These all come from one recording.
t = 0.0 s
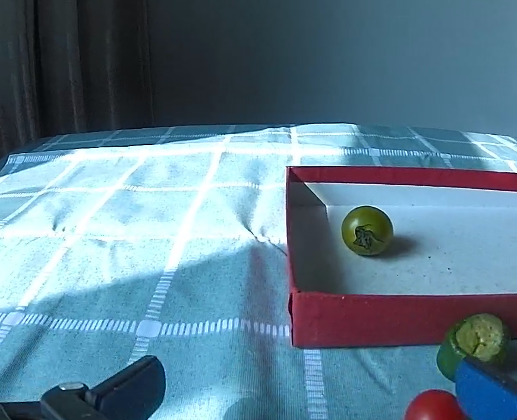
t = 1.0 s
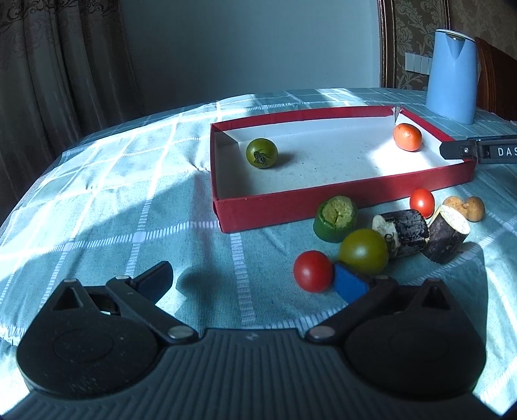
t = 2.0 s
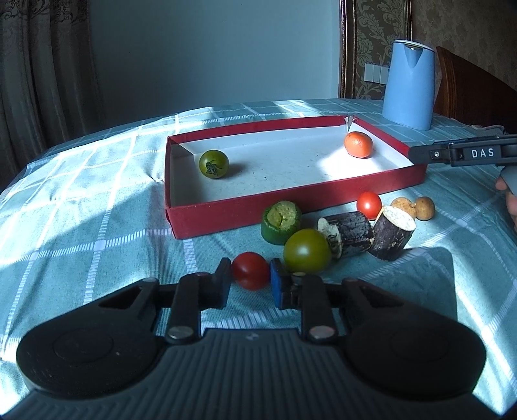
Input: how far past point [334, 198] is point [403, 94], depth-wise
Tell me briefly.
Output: Around 10.0 inches, I think.
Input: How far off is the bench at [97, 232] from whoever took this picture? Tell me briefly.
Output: Somewhere near 8.2 inches.
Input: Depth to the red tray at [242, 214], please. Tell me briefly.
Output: Around 7.8 inches.
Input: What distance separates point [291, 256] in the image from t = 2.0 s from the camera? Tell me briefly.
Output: Roughly 6.1 inches from the viewpoint.
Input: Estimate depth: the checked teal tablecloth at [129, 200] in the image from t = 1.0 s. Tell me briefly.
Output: About 9.9 inches.
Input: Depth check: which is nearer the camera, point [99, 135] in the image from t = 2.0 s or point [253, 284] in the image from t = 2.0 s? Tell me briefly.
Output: point [253, 284] in the image from t = 2.0 s
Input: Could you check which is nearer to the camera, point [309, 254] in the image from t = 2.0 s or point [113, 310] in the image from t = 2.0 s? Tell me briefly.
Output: Point [113, 310] in the image from t = 2.0 s, I think.
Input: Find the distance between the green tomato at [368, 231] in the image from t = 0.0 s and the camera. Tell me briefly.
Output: That's 10.9 inches.
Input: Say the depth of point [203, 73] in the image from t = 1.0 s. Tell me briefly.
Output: Roughly 40.6 inches from the viewpoint.
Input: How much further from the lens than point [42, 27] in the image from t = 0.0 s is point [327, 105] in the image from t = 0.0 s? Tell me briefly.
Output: About 13.1 inches further away.
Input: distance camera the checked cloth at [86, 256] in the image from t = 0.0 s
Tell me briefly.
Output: It's roughly 12.0 inches from the lens.
